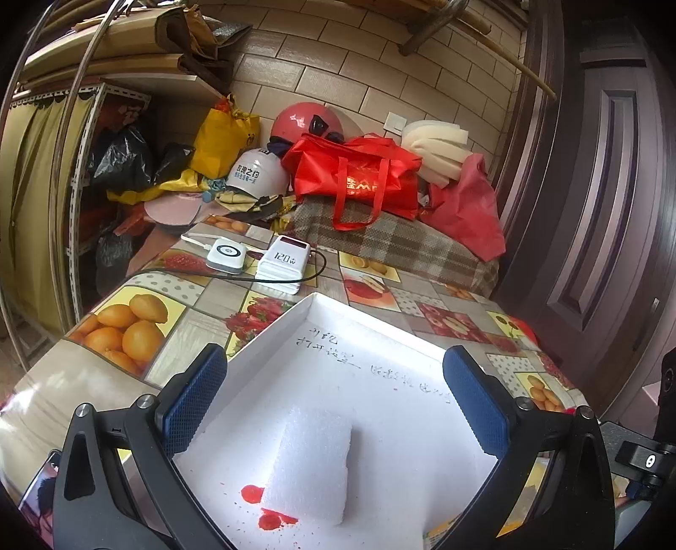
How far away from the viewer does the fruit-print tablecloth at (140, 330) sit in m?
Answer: 0.197
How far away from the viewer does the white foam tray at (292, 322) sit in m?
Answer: 0.284
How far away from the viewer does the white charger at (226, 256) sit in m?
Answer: 0.382
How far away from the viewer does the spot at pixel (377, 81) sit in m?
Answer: 0.851
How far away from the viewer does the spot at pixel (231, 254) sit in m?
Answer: 0.395
